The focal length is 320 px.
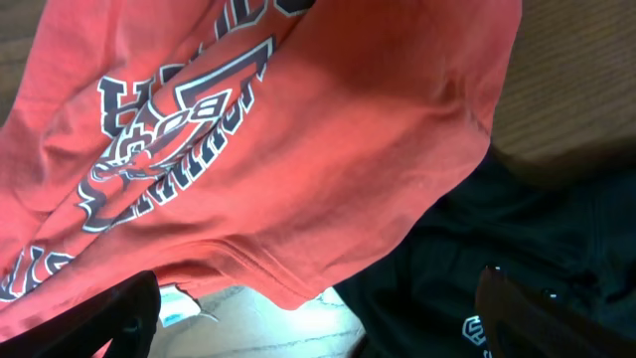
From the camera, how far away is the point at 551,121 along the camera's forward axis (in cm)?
22.0

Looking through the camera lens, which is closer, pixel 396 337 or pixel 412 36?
pixel 412 36

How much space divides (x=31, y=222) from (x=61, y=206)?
32 millimetres

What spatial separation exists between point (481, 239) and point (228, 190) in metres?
0.18

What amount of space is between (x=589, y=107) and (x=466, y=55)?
9.9 cm

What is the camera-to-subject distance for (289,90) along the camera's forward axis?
0.21 meters

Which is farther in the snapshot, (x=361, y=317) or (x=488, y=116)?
(x=361, y=317)

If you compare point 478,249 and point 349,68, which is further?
point 478,249

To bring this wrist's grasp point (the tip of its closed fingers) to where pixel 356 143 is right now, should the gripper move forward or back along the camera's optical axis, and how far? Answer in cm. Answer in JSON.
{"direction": "forward", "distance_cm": 11.7}

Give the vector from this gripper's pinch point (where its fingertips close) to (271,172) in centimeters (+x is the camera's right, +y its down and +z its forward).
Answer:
(-2.9, -3.8, 12.2)

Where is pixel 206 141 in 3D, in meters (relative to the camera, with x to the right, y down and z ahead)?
(-0.073, -0.024, 0.215)

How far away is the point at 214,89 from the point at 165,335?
0.20 m

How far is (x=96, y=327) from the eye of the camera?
0.226ft

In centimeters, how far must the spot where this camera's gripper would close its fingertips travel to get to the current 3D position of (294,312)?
17.4

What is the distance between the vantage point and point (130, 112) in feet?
0.72

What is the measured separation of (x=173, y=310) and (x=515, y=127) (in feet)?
0.94

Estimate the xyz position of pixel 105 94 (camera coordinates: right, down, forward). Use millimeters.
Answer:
(-142, -56, 217)

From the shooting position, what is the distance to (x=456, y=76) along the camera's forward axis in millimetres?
203

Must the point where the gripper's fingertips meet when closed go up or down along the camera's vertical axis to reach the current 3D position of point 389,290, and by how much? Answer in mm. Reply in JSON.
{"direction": "down", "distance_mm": 51}

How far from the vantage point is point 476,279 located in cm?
23.2

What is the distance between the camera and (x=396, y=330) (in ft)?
0.80

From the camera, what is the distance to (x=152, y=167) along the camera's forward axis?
223 millimetres

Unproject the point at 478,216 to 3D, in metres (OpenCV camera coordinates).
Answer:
(0.119, 0.028, 0.233)

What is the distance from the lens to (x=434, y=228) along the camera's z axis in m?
0.24

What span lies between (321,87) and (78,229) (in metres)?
0.21
